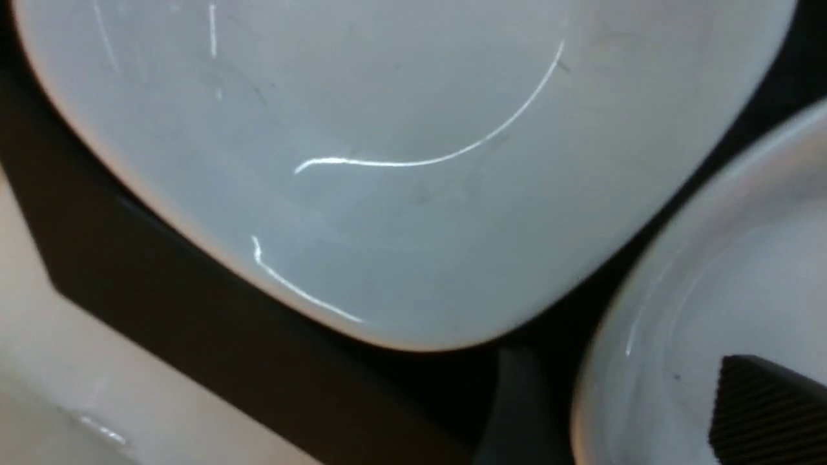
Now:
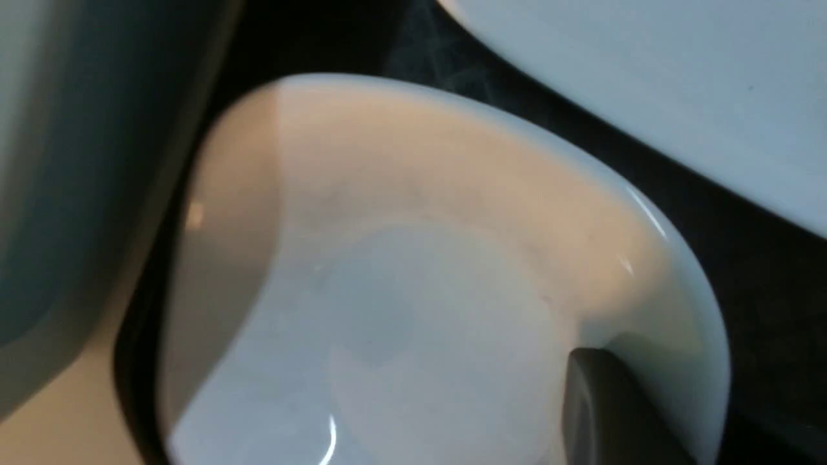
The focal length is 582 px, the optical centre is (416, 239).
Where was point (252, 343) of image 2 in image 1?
out of view
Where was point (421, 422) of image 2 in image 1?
[379, 70]
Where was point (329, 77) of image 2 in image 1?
out of view
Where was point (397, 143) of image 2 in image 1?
out of view
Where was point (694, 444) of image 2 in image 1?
on the gripper
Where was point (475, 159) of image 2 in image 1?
out of view
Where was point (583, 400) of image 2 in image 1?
on the gripper
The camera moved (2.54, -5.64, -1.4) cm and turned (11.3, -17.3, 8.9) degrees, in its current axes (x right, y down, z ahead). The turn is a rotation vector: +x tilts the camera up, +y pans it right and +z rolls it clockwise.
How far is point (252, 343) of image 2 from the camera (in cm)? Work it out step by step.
Same point in image 1: out of view, so can't triangulate
Estimated depth ≈ 14.3 cm
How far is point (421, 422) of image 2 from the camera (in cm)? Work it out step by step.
Same point in image 1: (379, 70)
Lens distortion: small
Without the rotation = (379, 70) rotated by (-11.3, 17.3, -8.9) degrees = (539, 181)
Parallax in y = 181 - 422 = -241 px
Pixels from centre = 181 - 239 = -58 px
Depth = (focal length × move down - pixels from centre × move ahead) / parallax = (582 × (-5.64) - (-58) × (-1.4)) / (-241) = (-3282.48 - 81.2) / (-241) = -3363.68 / (-241) = 14.0 cm
